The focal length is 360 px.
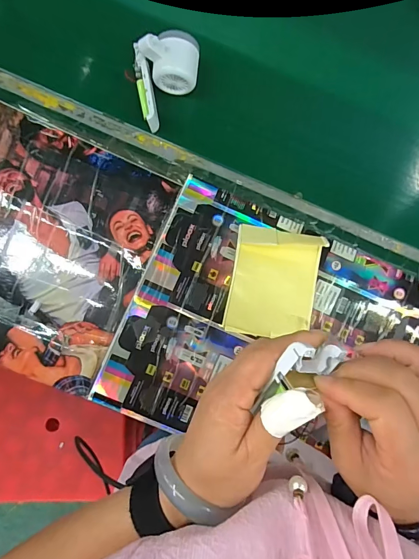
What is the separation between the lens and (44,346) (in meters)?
0.456

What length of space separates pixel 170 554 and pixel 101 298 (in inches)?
12.97

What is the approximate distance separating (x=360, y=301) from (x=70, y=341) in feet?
1.273

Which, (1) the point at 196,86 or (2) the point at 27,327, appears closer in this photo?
(2) the point at 27,327

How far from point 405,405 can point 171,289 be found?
0.319 meters

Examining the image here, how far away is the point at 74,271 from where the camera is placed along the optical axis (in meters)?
0.464

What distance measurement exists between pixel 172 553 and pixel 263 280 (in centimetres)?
31.9

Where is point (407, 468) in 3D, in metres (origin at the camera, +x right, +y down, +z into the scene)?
(0.106, 0.101, 0.190)

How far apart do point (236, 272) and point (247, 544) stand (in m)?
0.302

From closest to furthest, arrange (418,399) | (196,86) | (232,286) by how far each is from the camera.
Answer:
(418,399) → (232,286) → (196,86)

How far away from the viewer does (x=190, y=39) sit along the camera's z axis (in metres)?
0.465

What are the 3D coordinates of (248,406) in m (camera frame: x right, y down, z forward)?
(0.024, 0.079, 0.221)

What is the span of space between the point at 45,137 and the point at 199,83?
22.4 centimetres

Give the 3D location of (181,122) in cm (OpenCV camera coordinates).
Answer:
(-4.0, -22.4, 50.9)

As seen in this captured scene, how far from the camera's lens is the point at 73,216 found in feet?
1.539

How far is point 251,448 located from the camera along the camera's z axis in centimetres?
21.5

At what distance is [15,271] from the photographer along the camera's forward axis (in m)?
0.462

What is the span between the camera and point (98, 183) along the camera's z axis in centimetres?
47.2

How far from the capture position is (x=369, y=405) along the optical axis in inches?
7.85

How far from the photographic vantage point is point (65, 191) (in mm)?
468

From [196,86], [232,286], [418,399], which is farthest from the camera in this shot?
[196,86]

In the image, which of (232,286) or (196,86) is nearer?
(232,286)
